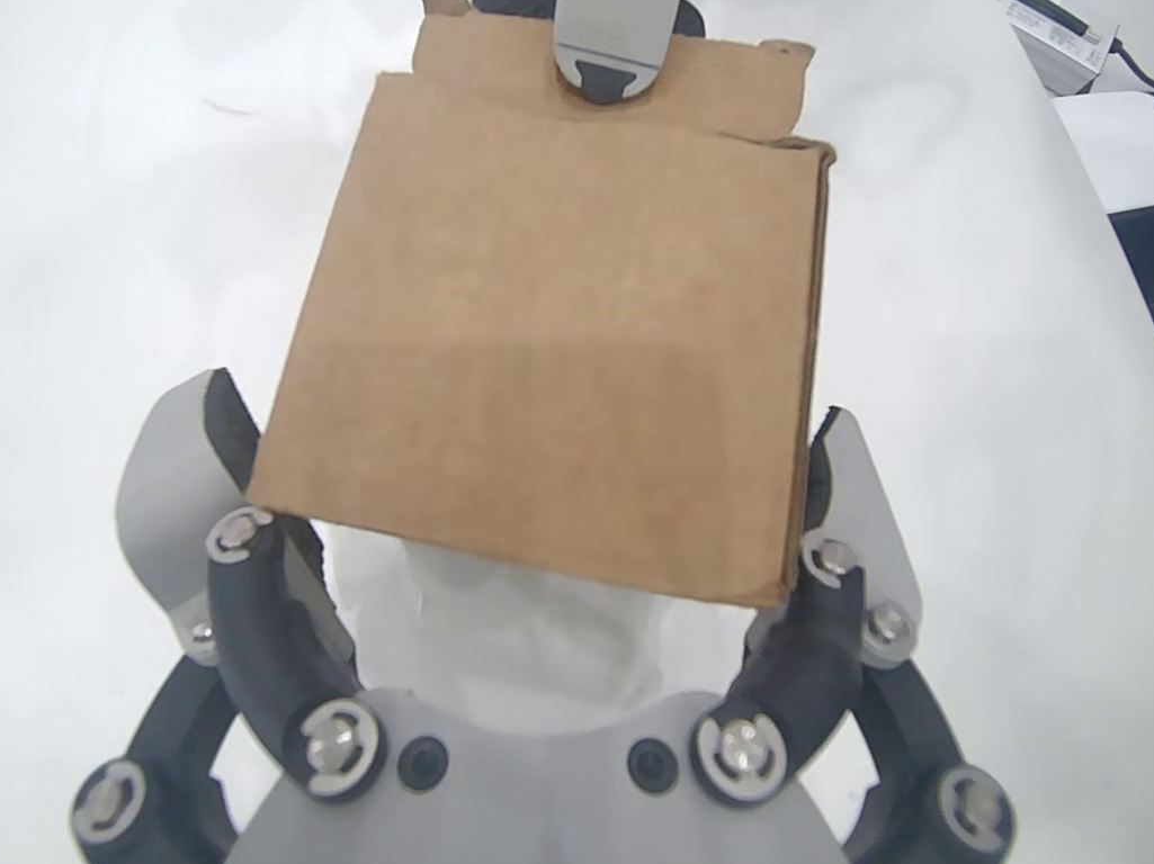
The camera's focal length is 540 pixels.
Input: Please work out how wide the cardboard at (554, 344) is.
Output: 0.085 metres
